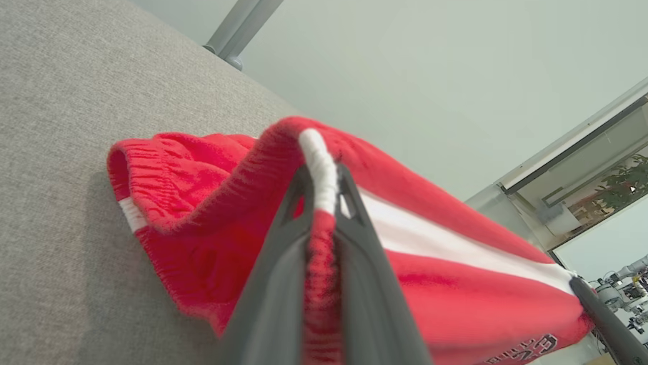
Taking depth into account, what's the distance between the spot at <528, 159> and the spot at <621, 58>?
37.6cm
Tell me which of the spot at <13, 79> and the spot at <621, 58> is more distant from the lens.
The spot at <621, 58>
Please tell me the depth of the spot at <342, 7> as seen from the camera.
68.8cm
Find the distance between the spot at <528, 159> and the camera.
116.1cm
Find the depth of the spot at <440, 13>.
73.8cm
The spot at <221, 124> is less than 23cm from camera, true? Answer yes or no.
No
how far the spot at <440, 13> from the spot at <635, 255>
400.4cm
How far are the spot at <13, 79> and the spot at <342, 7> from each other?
62.9cm
